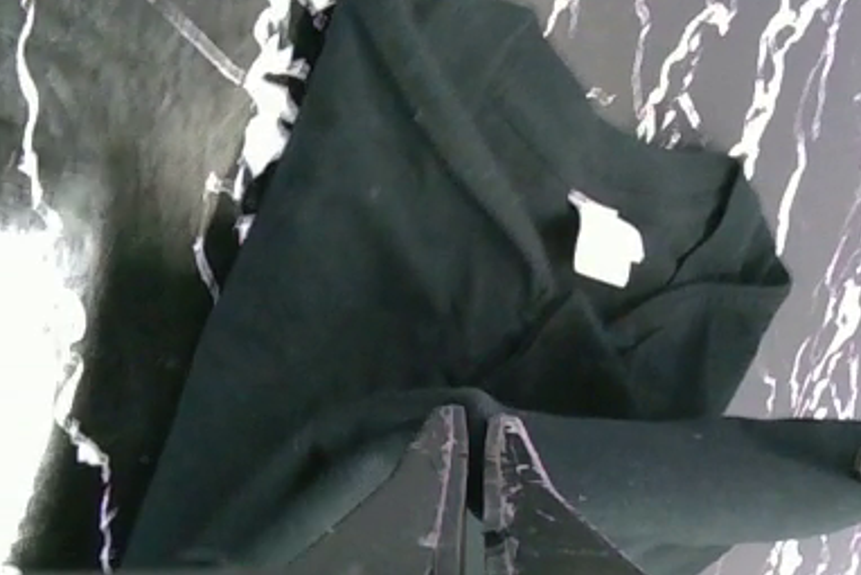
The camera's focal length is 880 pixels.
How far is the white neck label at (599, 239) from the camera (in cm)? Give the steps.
Physical size: about 2.6 cm
Opposite edges: (583, 273), (614, 210)
Size in pixels = sqrt((614 - 583)^2 + (273 - 210)^2) = 70 px
Depth = focal length * physical size / size in pixels = 880 * 2.6 / 70 = 32.7 cm
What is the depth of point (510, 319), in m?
0.30
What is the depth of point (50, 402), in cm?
21.2
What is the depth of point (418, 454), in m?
0.12
